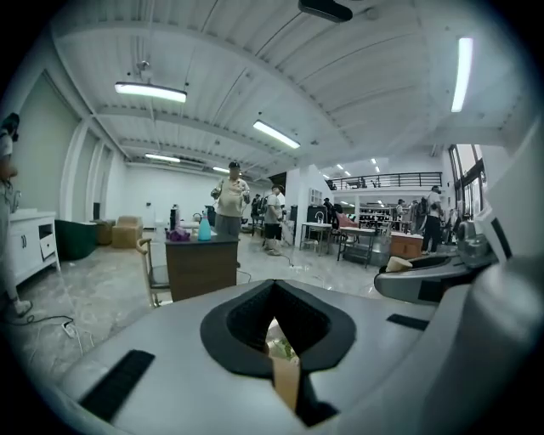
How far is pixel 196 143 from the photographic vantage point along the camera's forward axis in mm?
3083

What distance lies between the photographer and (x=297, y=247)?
370.5 centimetres

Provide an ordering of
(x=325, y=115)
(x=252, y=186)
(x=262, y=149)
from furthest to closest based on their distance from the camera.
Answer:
1. (x=252, y=186)
2. (x=262, y=149)
3. (x=325, y=115)

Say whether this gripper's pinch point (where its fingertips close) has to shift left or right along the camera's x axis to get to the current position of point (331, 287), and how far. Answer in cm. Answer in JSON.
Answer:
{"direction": "right", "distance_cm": 80.1}

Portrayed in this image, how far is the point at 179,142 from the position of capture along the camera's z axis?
290.9cm

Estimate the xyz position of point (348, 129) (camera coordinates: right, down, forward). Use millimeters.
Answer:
(1618, -1880, 2221)

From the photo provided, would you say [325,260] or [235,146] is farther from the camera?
[235,146]

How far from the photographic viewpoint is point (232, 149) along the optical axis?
3.544 meters

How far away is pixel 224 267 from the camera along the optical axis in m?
0.832

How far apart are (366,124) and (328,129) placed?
813 millimetres

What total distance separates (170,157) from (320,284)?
16.767 ft

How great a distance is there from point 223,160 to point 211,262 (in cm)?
429.6

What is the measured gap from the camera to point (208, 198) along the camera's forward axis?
4.496m

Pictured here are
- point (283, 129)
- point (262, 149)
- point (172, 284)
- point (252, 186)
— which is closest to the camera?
point (172, 284)

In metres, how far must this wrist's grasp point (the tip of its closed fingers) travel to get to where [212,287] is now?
0.900

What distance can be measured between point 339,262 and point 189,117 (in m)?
4.480

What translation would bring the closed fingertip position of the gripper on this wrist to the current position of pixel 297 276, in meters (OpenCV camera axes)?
(0.383, 0.897, 1.778)

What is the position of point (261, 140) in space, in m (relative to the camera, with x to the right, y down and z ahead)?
(-0.309, -2.004, 3.086)

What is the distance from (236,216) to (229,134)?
2140mm

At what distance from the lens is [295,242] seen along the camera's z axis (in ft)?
12.894

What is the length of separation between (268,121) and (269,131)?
0.331 meters

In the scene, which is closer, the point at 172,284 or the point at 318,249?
the point at 172,284

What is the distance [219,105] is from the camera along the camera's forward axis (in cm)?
181.0

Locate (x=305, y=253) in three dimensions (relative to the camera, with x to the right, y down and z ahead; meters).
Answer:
(0.832, 0.958, 3.156)

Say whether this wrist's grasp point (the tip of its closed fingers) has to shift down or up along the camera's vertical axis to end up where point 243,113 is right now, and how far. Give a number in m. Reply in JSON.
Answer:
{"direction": "up", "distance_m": 2.058}

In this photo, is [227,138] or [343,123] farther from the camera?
[227,138]

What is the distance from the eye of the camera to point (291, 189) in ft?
14.739
